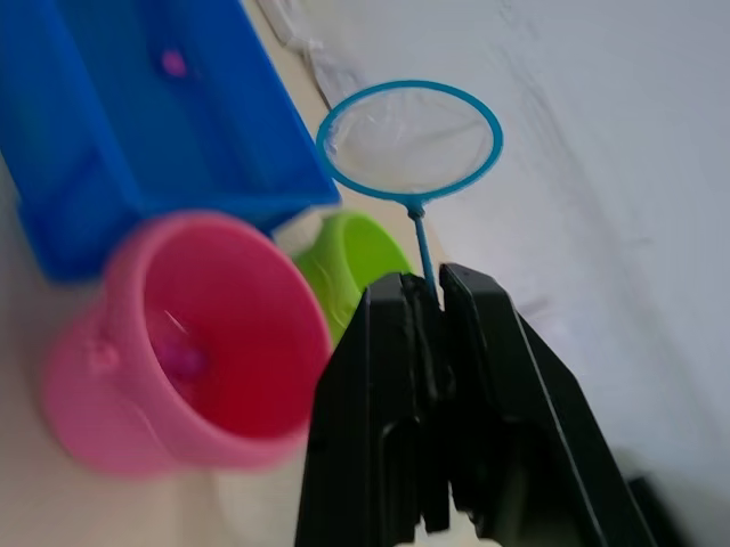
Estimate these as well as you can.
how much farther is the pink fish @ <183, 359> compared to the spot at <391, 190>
7 centimetres
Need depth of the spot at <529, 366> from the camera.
6 centimetres
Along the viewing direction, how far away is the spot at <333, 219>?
34 centimetres
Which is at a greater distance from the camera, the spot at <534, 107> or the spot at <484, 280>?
the spot at <534, 107>
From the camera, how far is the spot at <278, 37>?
60 centimetres
